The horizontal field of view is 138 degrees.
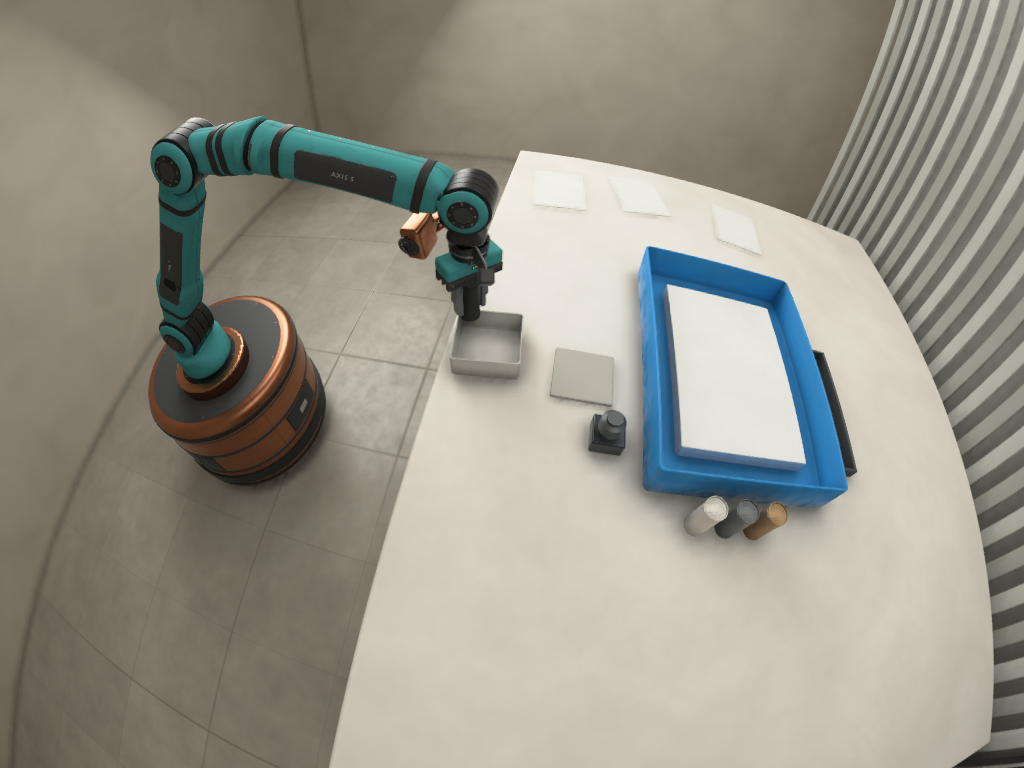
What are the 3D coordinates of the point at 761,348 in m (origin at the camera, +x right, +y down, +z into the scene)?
(0.559, -0.080, 0.835)

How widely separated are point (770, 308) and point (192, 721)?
2.22m

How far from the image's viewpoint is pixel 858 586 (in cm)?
56.1

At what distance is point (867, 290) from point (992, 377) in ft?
1.87

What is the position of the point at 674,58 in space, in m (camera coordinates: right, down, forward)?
(1.031, -2.065, 1.993)

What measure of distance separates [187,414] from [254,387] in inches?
9.70

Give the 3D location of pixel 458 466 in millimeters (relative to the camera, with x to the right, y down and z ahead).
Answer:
(-89, 137, 693)

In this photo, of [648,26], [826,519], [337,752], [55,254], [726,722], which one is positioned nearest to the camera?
[337,752]

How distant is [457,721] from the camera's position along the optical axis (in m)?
0.46

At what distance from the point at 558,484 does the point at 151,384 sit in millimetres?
1350

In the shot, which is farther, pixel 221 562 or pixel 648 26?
pixel 648 26

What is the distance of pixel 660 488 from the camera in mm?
660

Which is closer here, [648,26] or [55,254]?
[55,254]

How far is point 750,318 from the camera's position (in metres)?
0.89

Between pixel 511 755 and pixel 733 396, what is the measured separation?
73.2 centimetres

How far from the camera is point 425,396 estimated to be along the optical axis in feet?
5.33

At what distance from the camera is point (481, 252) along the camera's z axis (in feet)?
2.15

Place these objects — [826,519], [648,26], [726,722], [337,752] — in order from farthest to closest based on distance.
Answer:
[648,26]
[826,519]
[726,722]
[337,752]

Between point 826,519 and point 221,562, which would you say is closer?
point 826,519

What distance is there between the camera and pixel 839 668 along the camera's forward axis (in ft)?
1.55

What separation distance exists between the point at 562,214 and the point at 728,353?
0.62 meters

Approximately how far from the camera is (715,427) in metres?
0.71

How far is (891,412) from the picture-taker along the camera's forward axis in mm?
807
